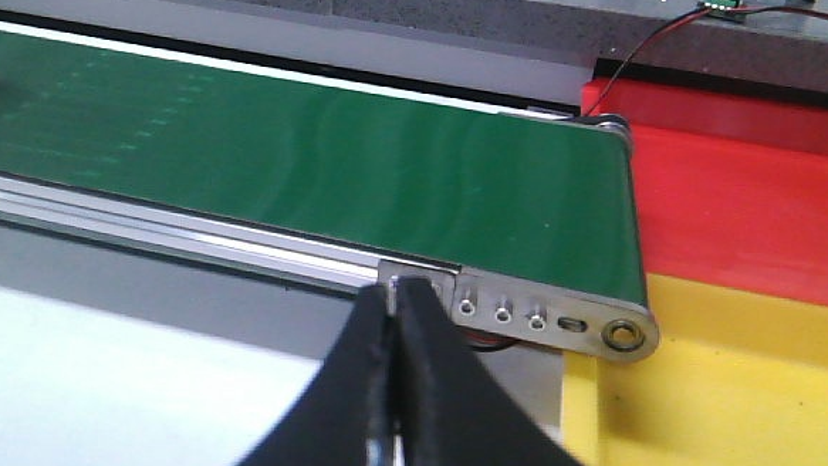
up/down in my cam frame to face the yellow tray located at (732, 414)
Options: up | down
down
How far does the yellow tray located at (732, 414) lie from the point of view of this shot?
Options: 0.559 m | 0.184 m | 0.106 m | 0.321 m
0.321 m
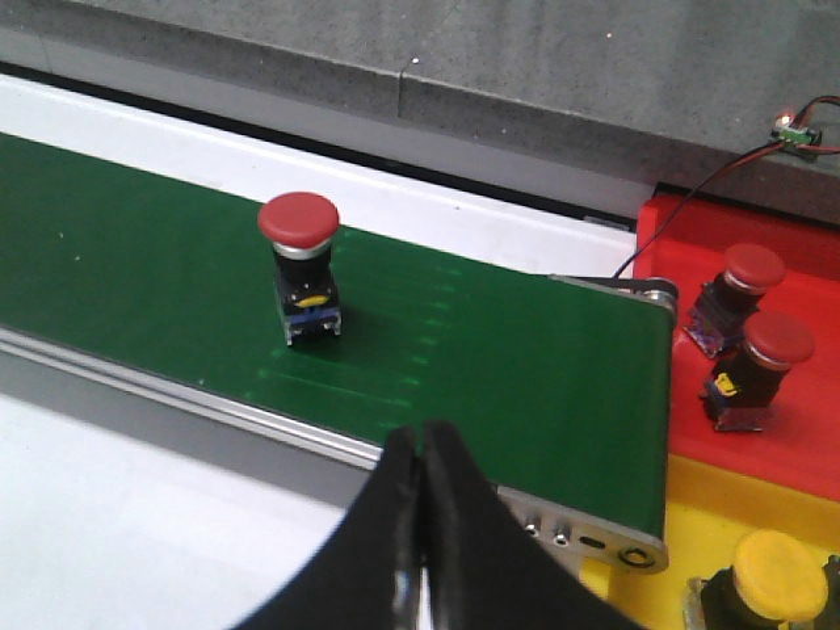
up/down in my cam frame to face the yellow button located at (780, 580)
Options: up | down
down
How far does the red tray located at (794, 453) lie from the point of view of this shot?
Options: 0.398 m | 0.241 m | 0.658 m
0.398 m
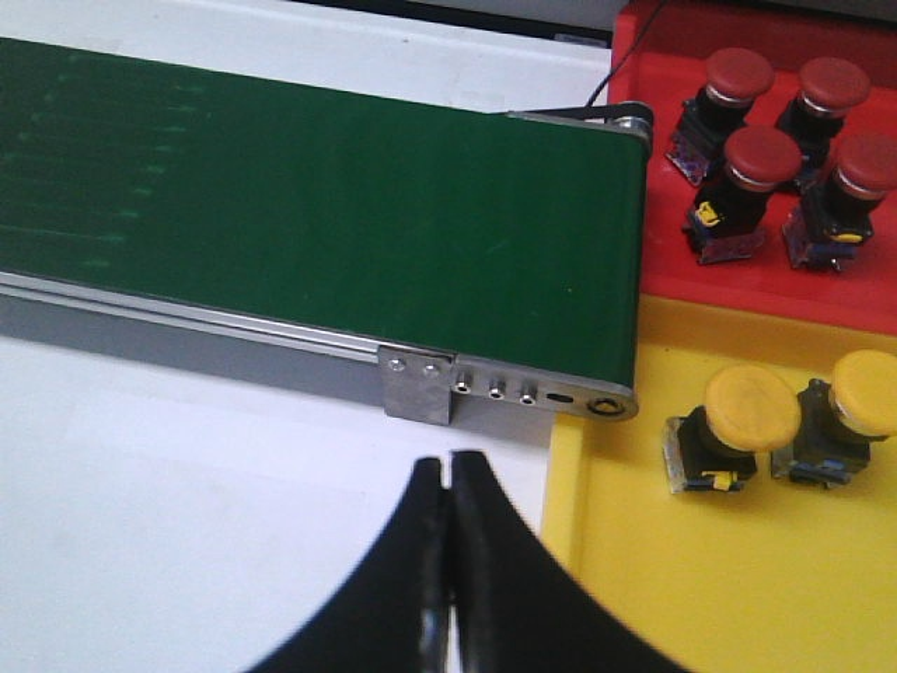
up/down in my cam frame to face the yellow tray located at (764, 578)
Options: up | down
down
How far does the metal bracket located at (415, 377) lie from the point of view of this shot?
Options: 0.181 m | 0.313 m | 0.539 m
0.313 m
